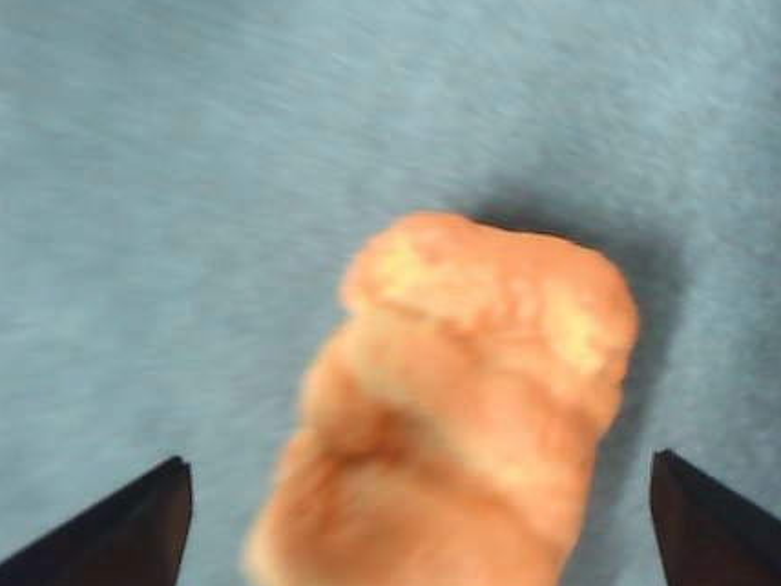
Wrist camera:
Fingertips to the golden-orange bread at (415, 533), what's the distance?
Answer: 1.8 cm in a straight line.
